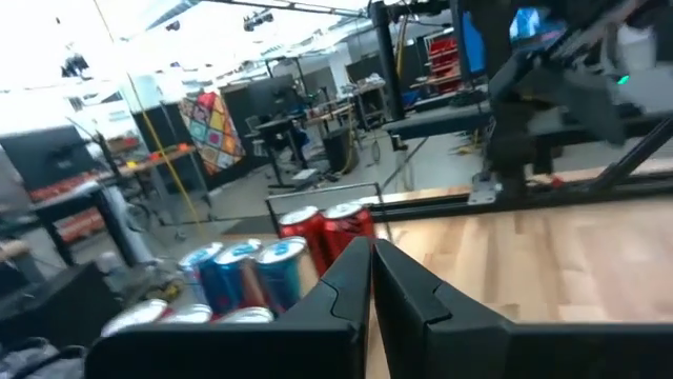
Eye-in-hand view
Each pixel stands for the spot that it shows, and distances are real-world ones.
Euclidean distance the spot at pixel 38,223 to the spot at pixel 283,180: 2.71 m
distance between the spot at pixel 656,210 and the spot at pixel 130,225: 3.54 m
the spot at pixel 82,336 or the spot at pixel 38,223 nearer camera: the spot at pixel 82,336
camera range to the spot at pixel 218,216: 4.44 m
